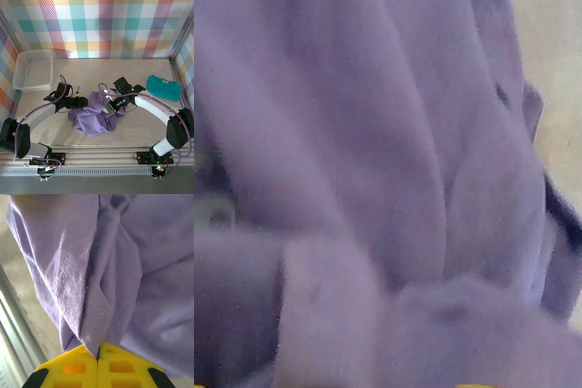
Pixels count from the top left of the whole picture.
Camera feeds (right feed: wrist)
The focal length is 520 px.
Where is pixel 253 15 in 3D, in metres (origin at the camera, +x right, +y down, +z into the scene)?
(-0.044, -0.058, 0.169)

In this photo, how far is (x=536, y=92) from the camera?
329 mm

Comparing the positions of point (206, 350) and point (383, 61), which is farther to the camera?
point (383, 61)

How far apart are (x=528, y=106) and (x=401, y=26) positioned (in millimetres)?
134

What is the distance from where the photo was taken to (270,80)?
172mm

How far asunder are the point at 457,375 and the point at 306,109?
0.105 metres

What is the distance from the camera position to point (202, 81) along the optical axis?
0.143 meters

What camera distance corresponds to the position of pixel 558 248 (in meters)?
0.256

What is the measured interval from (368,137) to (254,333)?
8.6 centimetres

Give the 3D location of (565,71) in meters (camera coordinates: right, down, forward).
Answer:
(0.125, -0.087, 0.391)

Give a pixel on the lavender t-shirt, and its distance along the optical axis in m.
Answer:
(347, 134), 0.185 m

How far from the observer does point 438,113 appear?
210mm

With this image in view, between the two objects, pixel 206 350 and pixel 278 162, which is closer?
pixel 206 350

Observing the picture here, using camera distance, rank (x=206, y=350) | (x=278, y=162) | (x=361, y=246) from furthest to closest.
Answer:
(x=361, y=246), (x=278, y=162), (x=206, y=350)

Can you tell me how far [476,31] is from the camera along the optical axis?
236 mm

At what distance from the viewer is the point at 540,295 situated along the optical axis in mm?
234

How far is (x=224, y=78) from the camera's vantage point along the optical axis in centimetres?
14.5
